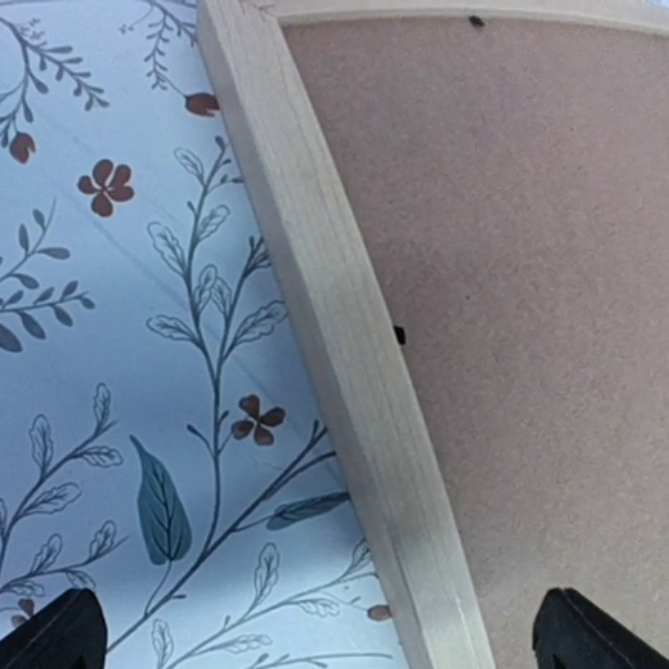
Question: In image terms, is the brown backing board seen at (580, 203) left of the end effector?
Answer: no

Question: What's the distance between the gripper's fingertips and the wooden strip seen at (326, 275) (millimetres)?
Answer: around 80 millimetres

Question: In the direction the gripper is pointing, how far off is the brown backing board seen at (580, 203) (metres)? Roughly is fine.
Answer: around 0.12 metres

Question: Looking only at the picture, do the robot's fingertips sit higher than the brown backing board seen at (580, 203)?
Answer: no

